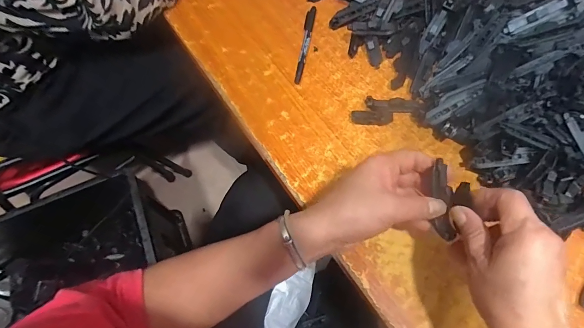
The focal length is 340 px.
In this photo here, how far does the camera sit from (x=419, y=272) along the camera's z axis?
0.364 meters

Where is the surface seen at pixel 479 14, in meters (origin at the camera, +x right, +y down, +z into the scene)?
(0.242, -0.193, 0.431)

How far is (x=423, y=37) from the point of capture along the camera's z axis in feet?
1.539

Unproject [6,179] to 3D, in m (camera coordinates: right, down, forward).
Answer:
(-0.591, 0.032, 0.712)

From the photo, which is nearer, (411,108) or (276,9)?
(411,108)

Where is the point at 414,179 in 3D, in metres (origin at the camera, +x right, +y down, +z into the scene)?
(0.127, 0.016, 0.342)

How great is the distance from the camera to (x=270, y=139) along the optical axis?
43.5 centimetres

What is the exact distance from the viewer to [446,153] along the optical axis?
0.419 metres

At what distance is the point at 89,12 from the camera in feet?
1.529

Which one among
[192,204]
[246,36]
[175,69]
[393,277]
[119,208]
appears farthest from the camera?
[192,204]

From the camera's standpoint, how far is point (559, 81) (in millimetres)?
382

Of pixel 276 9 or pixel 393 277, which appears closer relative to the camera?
pixel 393 277

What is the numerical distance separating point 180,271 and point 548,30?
485mm

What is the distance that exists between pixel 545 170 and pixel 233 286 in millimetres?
349

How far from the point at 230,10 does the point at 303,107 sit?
21.9 cm

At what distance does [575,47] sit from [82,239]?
3.323 ft

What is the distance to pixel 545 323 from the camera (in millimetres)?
220

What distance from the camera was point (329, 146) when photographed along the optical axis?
0.430 meters

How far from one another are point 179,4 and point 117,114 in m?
0.213

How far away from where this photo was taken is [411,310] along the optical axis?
1.129 ft

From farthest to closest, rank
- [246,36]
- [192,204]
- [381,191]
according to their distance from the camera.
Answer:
[192,204] → [246,36] → [381,191]

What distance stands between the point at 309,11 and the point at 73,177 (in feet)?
2.091

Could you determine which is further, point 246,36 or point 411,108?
point 246,36
